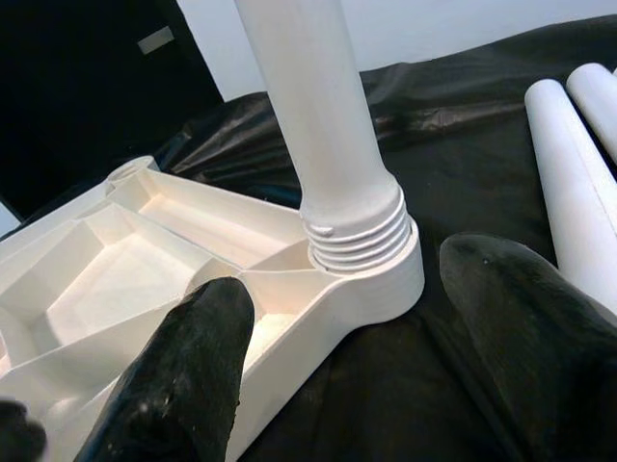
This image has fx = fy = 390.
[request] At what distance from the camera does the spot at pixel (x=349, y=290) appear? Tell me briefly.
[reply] Approximately 7.3 in.
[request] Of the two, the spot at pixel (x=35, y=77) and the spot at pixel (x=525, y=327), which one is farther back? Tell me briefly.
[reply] The spot at pixel (x=35, y=77), I'd say.
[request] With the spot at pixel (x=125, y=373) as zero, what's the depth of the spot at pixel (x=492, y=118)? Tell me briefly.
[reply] It's 11.5 in deeper.
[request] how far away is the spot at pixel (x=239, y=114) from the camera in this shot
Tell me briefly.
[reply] Roughly 19.8 in from the viewpoint.
